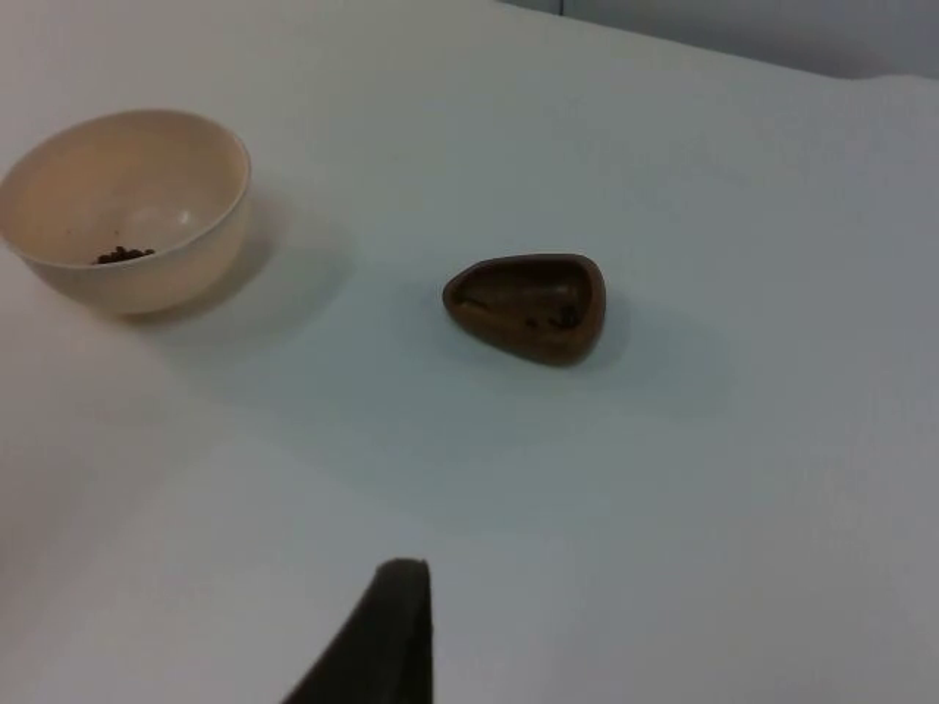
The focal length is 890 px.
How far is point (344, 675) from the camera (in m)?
0.088
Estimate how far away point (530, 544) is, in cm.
43.6
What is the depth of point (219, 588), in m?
0.427
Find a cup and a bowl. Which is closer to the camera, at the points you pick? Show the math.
Cup: pixel (528, 307), depth ≈ 52.8 cm
Bowl: pixel (129, 182), depth ≈ 58.4 cm
Depths: 52.8 < 58.4
Answer: cup
